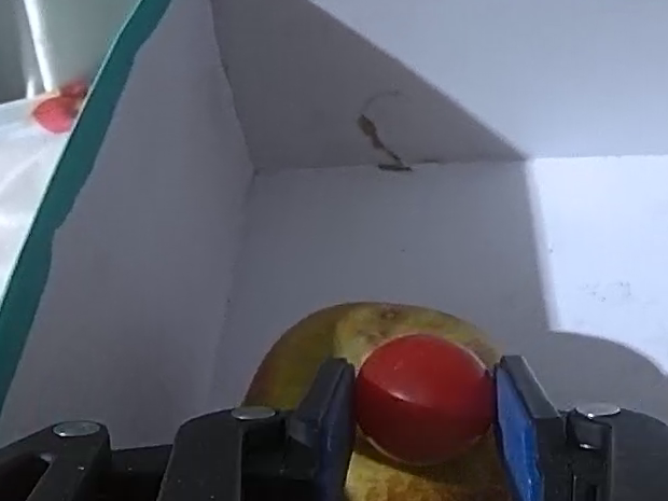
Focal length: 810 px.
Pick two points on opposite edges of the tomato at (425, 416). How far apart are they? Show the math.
Physical size ≈ 2.4 cm
Edge pixels: (425, 334), (425, 464)
Apparent size = 464 - 334 = 130 px
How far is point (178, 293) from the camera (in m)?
0.22
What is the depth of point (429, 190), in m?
0.30
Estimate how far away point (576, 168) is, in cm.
30.2
